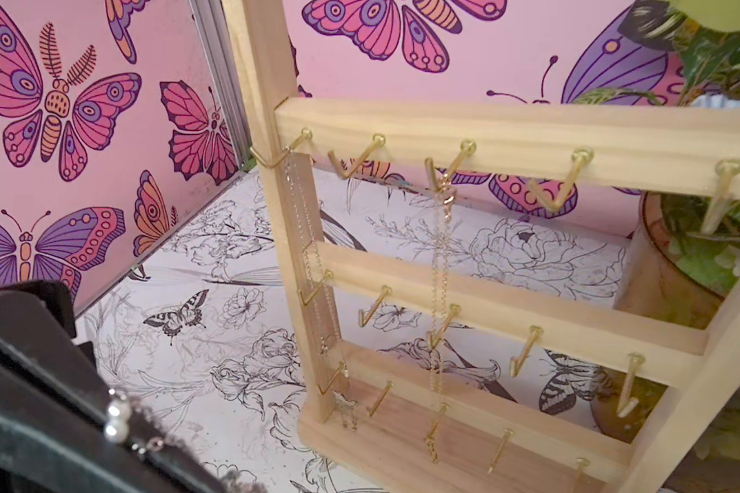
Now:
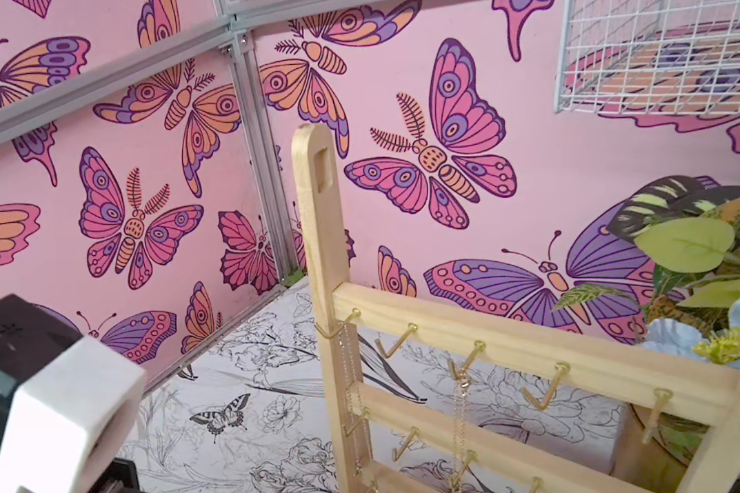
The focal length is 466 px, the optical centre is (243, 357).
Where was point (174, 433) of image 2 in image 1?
[126, 339]
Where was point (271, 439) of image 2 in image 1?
[232, 335]
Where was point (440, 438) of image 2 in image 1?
[416, 295]
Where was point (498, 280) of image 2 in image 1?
hidden
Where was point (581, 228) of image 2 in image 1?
[582, 49]
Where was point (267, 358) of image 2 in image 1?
[226, 249]
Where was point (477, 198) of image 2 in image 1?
[459, 27]
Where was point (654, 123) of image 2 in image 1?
out of view
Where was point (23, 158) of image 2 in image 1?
out of view
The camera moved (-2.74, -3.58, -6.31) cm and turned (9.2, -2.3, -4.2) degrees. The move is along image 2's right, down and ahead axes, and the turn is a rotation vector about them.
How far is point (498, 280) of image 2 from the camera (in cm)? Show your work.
Same point in image 1: hidden, so can't triangulate
Estimated depth ≈ 59.9 cm
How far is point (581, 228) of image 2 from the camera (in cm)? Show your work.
Same point in image 1: (582, 49)
Lens distortion: small, but non-square pixels can throw off triangulation
Estimated depth ≈ 49.4 cm
